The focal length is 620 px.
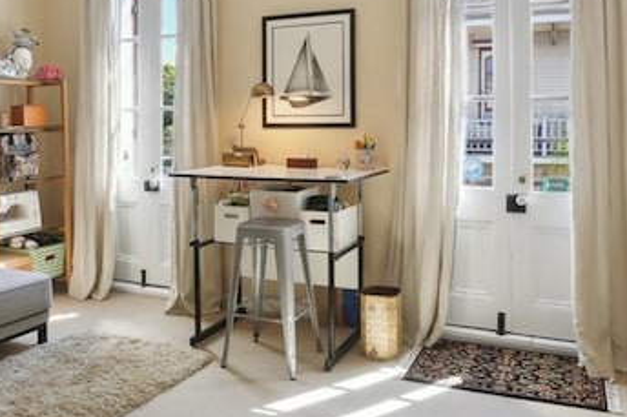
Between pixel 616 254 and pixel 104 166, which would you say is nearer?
pixel 616 254

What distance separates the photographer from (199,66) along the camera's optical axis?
4078mm

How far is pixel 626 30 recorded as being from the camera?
10.2 feet

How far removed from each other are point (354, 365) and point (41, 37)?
355cm

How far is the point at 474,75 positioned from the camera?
354 centimetres

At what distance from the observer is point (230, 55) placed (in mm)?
4136

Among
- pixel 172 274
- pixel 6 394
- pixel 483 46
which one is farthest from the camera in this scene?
pixel 172 274

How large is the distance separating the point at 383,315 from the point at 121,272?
2.33 m

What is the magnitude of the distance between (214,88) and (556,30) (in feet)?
7.03

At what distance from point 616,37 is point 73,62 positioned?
12.4ft

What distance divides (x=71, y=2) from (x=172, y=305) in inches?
99.0

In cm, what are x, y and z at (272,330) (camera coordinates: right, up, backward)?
(-26, -74, -392)

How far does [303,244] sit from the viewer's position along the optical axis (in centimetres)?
343

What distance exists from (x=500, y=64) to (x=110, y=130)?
9.08 feet

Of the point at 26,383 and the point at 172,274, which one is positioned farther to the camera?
the point at 172,274

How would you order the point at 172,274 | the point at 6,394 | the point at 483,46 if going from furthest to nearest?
the point at 172,274 → the point at 483,46 → the point at 6,394

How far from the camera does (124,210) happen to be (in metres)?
4.74

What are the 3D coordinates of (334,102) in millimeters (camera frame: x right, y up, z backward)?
(128, 674, -3863)

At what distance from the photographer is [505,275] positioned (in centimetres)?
364

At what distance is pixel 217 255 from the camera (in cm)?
429

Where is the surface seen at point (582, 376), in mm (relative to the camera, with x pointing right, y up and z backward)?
(1323, -815, -3253)

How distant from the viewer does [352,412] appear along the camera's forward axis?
9.31ft

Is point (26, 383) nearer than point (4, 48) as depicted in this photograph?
Yes
